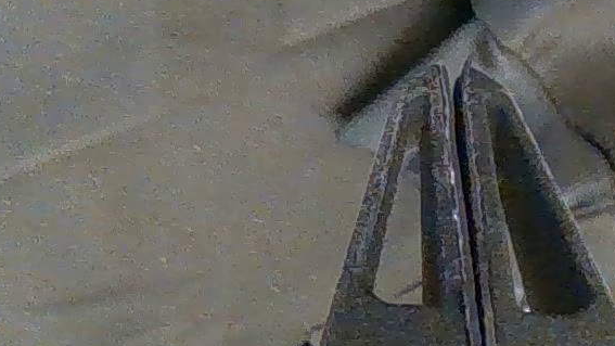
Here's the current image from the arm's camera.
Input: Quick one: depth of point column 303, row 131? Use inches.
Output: 9
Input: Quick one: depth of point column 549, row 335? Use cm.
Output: 8
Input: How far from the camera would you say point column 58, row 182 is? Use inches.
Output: 8
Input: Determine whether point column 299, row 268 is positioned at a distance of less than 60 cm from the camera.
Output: Yep
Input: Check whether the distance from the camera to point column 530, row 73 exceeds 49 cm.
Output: Nope
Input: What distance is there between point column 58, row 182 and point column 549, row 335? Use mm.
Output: 155
